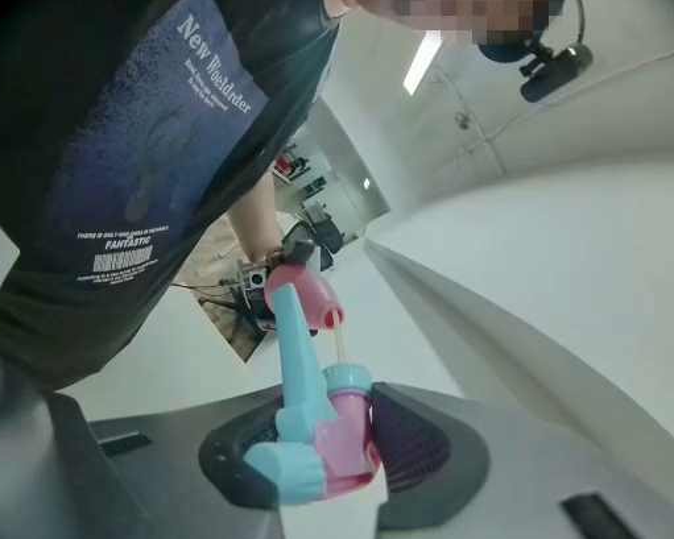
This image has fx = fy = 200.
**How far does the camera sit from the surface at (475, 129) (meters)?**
Around 1.667 meters

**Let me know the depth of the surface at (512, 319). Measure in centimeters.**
Around 28.3 centimeters

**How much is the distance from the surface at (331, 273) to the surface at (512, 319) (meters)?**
Around 2.371 meters

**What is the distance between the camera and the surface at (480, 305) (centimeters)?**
Around 40.1 centimeters

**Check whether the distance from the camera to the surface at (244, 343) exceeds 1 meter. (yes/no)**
Yes

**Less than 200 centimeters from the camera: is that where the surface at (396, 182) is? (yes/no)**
No

